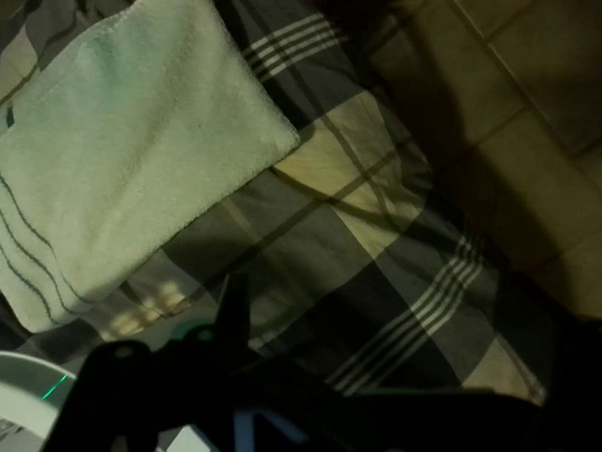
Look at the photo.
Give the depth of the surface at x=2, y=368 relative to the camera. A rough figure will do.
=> around 23 centimeters
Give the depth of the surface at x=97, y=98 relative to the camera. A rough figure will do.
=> around 42 centimeters
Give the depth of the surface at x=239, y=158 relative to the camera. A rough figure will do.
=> around 44 centimeters
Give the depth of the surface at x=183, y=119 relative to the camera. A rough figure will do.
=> around 43 centimeters
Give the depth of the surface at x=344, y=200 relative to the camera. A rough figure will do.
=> around 48 centimeters
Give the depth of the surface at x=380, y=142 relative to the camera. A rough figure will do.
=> around 51 centimeters
